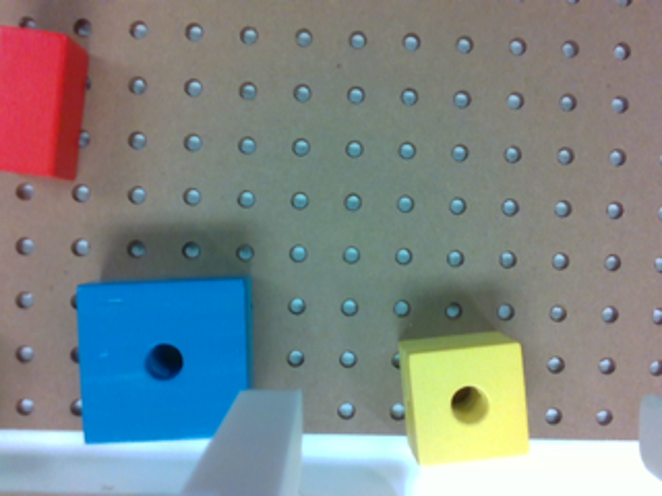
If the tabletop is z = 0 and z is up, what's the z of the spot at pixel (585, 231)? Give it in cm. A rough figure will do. Around 0 cm.
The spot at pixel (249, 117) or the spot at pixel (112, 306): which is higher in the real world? The spot at pixel (112, 306).
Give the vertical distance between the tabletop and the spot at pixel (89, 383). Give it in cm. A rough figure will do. Around 3 cm.
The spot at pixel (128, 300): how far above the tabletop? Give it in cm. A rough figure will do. Around 3 cm.
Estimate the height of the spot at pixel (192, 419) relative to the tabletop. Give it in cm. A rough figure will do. Around 3 cm.
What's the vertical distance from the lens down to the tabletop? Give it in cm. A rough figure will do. Around 30 cm.
